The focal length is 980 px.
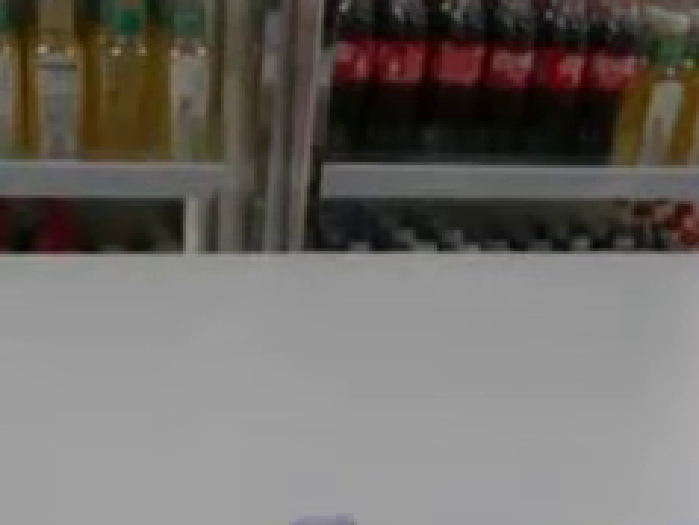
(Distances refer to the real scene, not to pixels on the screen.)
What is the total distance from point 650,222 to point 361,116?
0.58 metres

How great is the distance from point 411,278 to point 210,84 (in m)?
0.59

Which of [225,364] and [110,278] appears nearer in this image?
[225,364]

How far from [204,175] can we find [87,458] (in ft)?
2.53

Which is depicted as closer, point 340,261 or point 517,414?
point 517,414

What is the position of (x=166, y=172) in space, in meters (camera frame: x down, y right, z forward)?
(-0.101, -0.209, 1.104)

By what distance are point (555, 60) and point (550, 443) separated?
0.91 meters

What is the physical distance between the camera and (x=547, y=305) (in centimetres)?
59.2

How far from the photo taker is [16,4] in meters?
1.06

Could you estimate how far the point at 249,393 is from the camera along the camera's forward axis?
0.44 metres

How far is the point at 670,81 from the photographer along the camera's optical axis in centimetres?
132.4

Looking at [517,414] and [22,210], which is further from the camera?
[22,210]

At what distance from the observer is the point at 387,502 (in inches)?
14.45

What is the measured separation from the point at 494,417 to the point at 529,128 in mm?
894

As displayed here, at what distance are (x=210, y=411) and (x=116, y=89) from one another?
752 millimetres

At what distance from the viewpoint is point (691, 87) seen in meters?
1.34

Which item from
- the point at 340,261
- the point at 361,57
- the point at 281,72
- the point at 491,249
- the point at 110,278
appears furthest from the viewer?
the point at 491,249

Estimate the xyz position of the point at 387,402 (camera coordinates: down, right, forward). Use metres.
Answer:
(0.065, 0.017, 0.447)

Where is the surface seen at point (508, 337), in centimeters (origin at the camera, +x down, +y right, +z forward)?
(4.2, 8.5, 53.9)

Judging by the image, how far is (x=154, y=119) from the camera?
111.9 cm

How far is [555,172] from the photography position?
1.28 m

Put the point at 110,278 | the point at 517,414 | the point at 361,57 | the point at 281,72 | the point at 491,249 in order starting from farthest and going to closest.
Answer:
1. the point at 491,249
2. the point at 361,57
3. the point at 281,72
4. the point at 110,278
5. the point at 517,414

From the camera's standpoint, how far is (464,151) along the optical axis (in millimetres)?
1270
